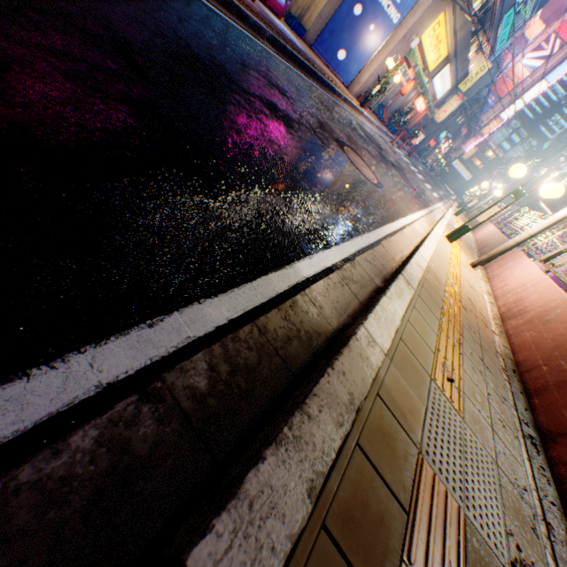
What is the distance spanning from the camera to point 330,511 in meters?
0.90

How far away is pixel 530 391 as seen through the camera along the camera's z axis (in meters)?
3.20

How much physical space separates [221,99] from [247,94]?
89 cm

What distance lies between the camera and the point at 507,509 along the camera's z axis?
162 centimetres

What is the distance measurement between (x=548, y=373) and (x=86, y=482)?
4.39 meters

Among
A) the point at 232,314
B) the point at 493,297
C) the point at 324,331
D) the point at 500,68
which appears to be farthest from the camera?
the point at 500,68

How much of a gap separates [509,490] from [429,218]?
27.8 feet

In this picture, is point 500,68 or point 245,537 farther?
point 500,68

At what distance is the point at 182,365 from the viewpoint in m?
1.06

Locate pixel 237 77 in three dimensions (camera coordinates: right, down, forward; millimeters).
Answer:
(-602, -2719, 3742)

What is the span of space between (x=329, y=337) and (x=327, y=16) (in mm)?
17144

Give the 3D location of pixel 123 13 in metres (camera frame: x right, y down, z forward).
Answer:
(-1.41, -2.39, 2.51)

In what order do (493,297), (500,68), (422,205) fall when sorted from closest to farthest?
(493,297) → (422,205) → (500,68)

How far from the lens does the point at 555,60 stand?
43969 millimetres

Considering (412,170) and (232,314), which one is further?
(412,170)

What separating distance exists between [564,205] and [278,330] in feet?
143

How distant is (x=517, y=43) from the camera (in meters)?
45.5

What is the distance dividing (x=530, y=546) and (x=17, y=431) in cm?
245

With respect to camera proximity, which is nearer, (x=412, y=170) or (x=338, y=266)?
(x=338, y=266)

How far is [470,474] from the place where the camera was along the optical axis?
5.18 ft

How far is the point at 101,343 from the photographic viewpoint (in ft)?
3.08

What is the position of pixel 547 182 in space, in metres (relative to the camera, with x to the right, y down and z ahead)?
(29.55, -11.27, 31.78)

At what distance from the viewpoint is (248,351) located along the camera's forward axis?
1.30m
